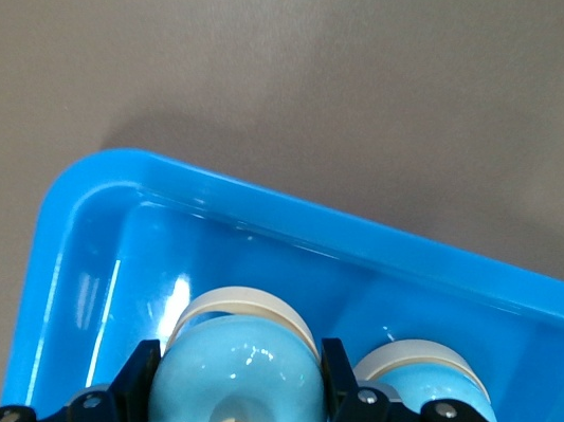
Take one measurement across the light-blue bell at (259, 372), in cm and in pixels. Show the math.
Physical size ≈ 5.0 cm
Edges: (156, 372), (321, 372)
Apparent size = 321 - 156 = 165 px
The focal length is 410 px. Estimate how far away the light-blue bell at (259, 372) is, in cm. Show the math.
Distance = focal length × physical size / apparent size = 410 × 5.0 / 165 = 12.4 cm
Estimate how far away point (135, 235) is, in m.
0.180
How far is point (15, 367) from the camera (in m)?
0.159
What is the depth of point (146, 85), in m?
0.172
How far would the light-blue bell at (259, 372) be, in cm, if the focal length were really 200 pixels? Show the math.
Distance = focal length × physical size / apparent size = 200 × 5.0 / 165 = 6.1 cm
